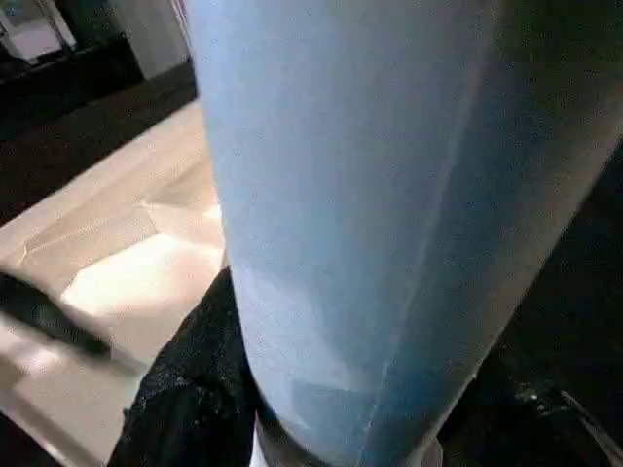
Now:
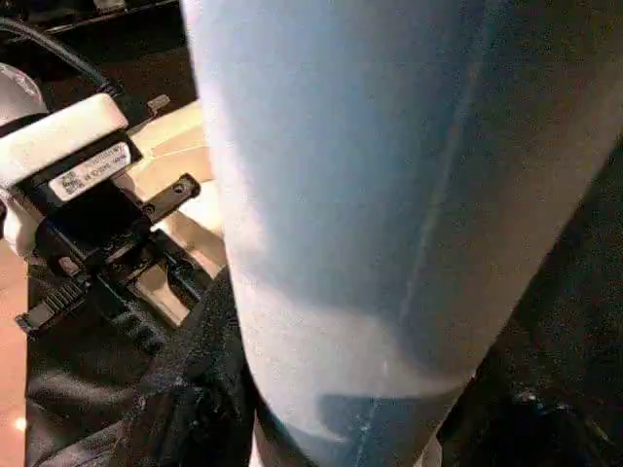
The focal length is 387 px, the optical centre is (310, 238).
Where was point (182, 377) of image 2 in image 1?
on the gripper
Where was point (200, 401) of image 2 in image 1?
on the gripper
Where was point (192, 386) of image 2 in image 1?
on the gripper
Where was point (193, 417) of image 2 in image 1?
on the gripper
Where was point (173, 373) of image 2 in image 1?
on the gripper
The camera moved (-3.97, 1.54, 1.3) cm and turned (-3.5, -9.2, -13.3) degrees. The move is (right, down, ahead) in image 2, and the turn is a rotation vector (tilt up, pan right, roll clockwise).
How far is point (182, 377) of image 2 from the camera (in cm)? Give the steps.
In image 1: it moves with the camera, so can't triangulate
Depth by eye ~ 6.9 cm
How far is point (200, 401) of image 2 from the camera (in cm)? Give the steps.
In image 1: it moves with the camera, so can't triangulate
Depth by eye ~ 6.7 cm
